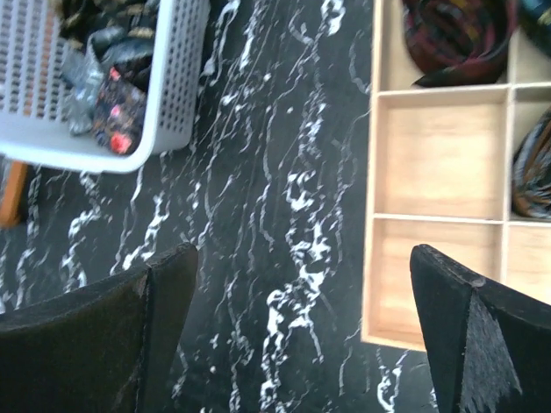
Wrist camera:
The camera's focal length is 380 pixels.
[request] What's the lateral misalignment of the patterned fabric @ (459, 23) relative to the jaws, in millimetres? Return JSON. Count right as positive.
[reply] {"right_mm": 120}
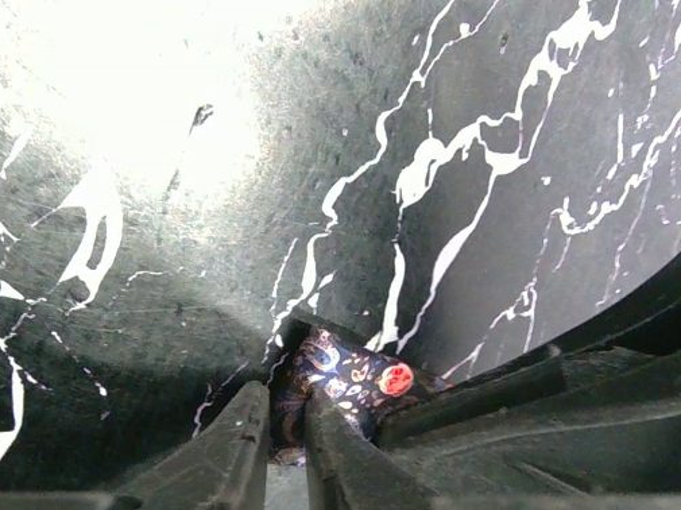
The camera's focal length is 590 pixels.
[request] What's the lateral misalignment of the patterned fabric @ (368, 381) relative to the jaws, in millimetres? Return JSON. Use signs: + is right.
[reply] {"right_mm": 23}
